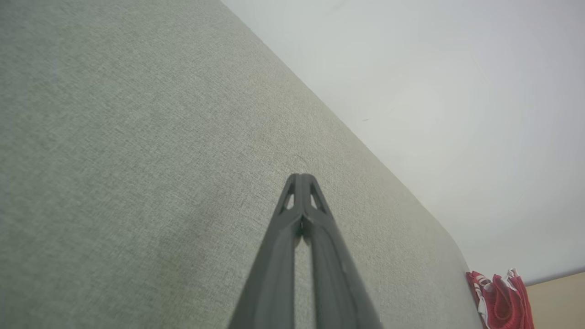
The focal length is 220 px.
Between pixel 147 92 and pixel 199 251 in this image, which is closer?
pixel 199 251

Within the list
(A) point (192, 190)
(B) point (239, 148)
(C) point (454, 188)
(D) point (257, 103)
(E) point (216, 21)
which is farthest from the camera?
(C) point (454, 188)

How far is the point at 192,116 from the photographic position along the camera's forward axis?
0.597 feet

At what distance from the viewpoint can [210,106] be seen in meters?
0.20

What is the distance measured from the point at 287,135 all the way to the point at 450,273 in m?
0.43

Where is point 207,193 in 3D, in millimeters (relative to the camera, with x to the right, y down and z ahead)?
(-62, 14, 161)

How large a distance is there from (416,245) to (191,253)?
1.166 feet

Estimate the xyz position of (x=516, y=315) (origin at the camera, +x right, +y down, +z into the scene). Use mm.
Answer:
(428, 273, 390)

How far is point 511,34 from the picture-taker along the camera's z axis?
482 millimetres

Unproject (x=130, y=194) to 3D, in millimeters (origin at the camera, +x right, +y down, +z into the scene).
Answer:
(-96, 12, 128)

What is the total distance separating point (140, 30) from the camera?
192 millimetres

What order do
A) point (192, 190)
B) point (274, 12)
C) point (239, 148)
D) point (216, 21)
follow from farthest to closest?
point (274, 12)
point (216, 21)
point (239, 148)
point (192, 190)

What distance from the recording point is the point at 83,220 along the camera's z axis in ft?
0.35

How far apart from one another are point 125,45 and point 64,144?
0.10m

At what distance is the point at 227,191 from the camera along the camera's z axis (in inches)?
6.75

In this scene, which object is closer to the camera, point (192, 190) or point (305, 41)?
point (192, 190)

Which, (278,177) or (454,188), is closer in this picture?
(278,177)

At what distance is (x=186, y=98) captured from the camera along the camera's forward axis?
187mm

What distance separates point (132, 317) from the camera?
104mm

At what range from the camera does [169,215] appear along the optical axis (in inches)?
5.42

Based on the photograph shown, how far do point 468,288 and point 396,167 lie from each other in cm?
39.8

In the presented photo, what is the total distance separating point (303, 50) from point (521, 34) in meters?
0.52

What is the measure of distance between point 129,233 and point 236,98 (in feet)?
0.53
